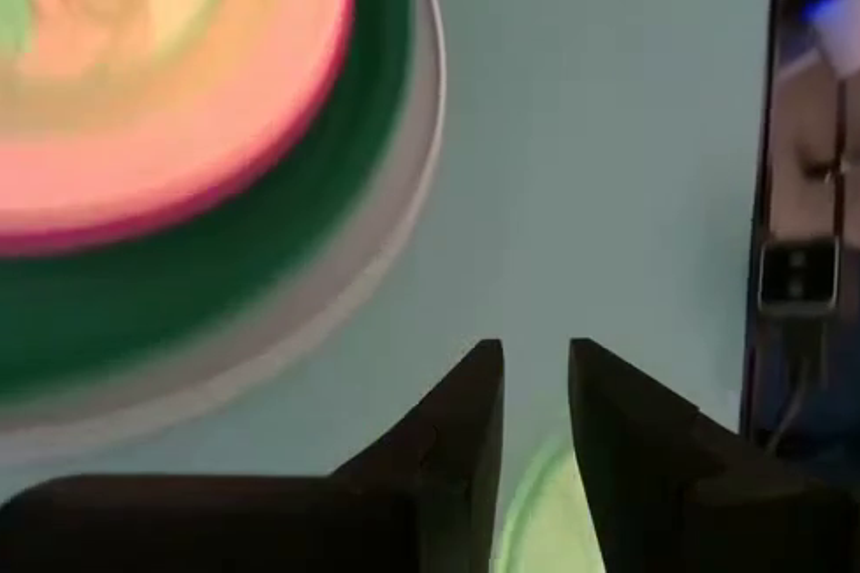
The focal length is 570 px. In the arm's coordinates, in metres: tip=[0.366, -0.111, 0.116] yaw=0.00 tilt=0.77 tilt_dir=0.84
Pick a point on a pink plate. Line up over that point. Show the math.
Pink plate: pixel (109, 108)
Going straight down, the gripper lands at: (338, 368)
Gap right in the picture ≈ -0.076 m
Gap up in the picture ≈ 0.070 m
Picture right, in the arm's axes = (cos(yaw), sin(yaw)) = (cos(0.00), sin(0.00)) = (1.000, 0.000)
Picture up, in the arm's axes = (-sin(yaw), cos(yaw)) = (0.000, 1.000)
Move = gap right · picture right + gap up · picture up = -0.076 · (1.000, 0.000) + 0.070 · (0.000, 1.000) = (-0.076, 0.070) m
Target = tip + move = (0.366, -0.111) + (-0.076, 0.070) = (0.290, -0.041) m
Distance to move = √((-0.076)² + 0.070²) = 0.103 m
Lined up already (within 0.02 m)? 0.103 ≥ 0.02, so no
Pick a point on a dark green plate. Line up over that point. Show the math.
Dark green plate: pixel (36, 326)
Going straight down, the gripper lands at: (338, 368)
Gap right in the picture ≈ -0.085 m
Gap up in the picture ≈ 0.009 m
Picture right, in the arm's axes = (cos(yaw), sin(yaw)) = (cos(0.00), sin(0.00)) = (1.000, 0.000)
Picture up, in the arm's axes = (-sin(yaw), cos(yaw)) = (0.000, 1.000)
Move = gap right · picture right + gap up · picture up = -0.085 · (1.000, 0.000) + 0.009 · (0.000, 1.000) = (-0.085, 0.009) m
Target = tip + move = (0.366, -0.111) + (-0.085, 0.009) = (0.281, -0.102) m
Distance to move = √((-0.085)² + 0.009²) = 0.085 m
Lined up already (within 0.02 m)? 0.085 ≥ 0.02, so no
